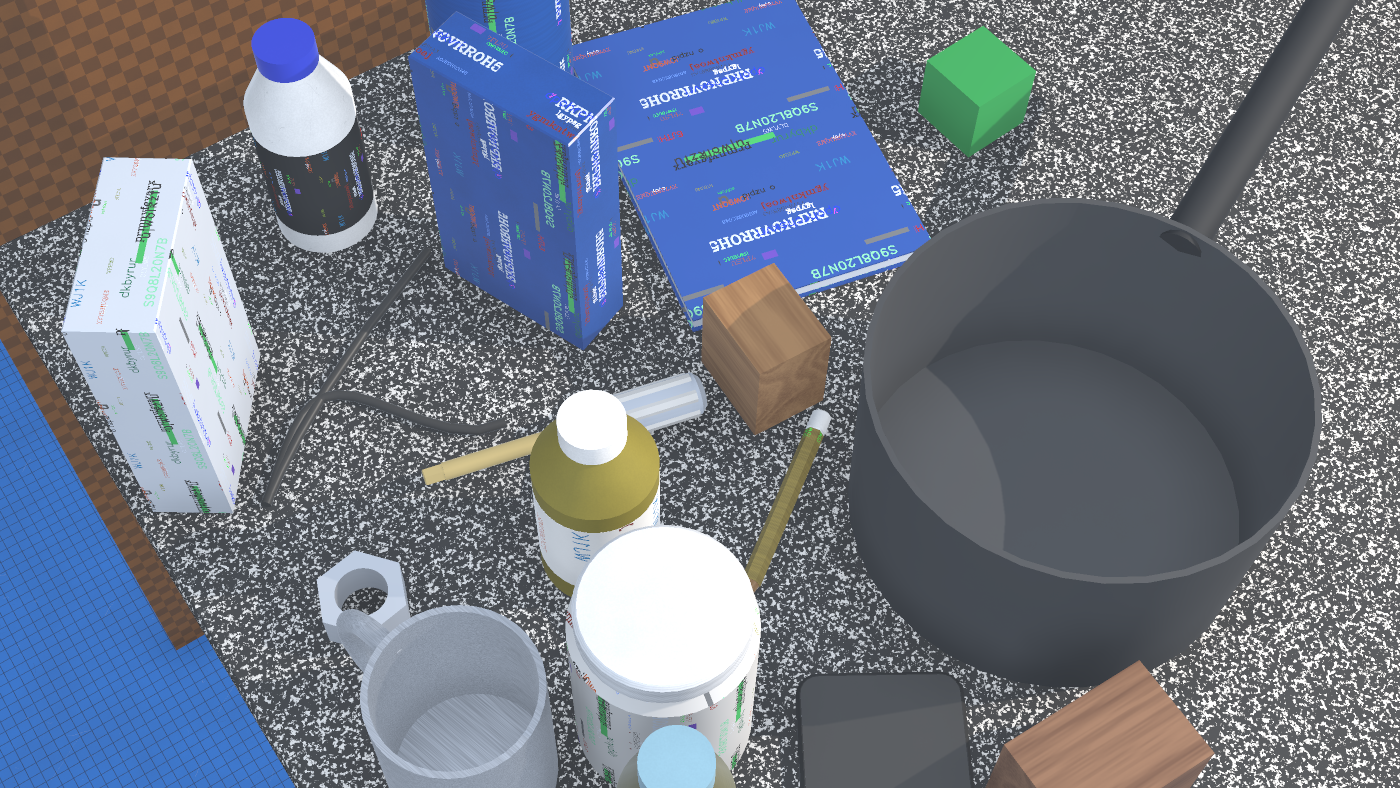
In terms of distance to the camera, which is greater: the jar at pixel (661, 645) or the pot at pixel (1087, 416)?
the pot
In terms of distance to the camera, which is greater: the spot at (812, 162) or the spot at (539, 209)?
the spot at (812, 162)
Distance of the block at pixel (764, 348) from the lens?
34.0 in
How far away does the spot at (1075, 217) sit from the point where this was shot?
33.4 in
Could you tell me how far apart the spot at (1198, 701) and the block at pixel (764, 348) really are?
10.2 in
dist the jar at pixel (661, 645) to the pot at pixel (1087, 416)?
11.9 in
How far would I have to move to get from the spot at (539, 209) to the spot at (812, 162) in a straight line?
7.8 in
